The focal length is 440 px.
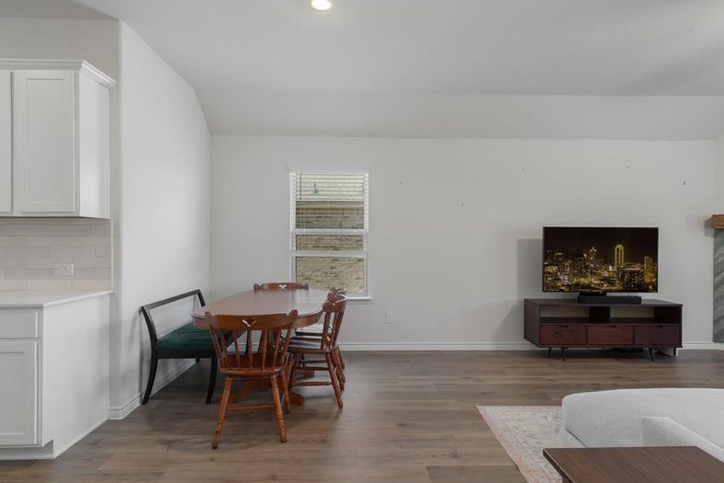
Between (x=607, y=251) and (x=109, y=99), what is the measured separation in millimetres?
5088

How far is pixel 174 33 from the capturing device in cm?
346

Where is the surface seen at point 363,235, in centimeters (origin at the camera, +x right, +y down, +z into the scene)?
(2, -7, 542)

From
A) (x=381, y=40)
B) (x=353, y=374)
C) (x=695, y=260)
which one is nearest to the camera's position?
(x=381, y=40)

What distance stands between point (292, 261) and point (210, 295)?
41.1 inches

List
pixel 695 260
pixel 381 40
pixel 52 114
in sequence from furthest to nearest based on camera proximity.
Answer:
1. pixel 695 260
2. pixel 381 40
3. pixel 52 114

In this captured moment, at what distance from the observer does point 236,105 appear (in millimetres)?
4864

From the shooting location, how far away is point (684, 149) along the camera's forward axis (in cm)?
535

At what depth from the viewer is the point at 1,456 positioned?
2634 mm

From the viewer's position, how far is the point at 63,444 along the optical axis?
2.75 metres

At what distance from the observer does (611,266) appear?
5.02m

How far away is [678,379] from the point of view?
412 cm

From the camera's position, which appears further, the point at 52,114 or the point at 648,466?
the point at 52,114

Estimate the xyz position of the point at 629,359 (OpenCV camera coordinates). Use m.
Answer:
(2.97, 1.30, 4.86)

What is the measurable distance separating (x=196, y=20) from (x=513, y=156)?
375 cm

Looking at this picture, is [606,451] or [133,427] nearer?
[606,451]

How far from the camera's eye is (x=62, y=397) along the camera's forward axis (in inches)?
108

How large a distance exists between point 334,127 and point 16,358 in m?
3.67

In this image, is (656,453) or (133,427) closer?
(656,453)

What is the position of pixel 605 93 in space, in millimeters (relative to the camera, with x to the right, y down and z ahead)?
(2552, -1547, 4594)

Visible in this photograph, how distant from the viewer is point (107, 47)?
3253 millimetres

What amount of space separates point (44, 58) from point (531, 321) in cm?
511

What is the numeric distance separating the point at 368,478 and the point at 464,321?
321 cm
